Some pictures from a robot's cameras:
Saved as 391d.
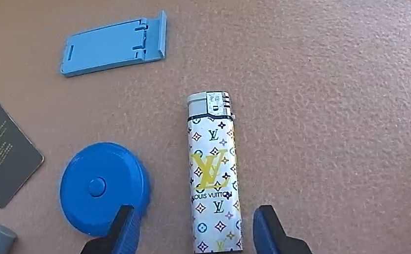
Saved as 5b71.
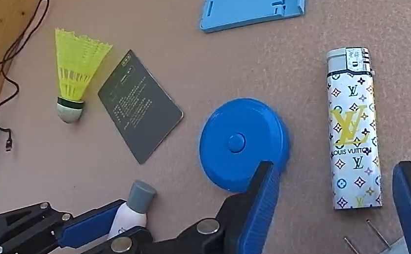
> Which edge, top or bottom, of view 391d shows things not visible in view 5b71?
top
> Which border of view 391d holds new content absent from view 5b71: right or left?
right
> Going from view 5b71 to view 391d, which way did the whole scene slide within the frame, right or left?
left
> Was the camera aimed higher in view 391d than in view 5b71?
yes
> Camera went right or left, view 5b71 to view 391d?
right
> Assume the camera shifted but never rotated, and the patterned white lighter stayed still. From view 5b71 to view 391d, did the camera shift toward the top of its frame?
yes
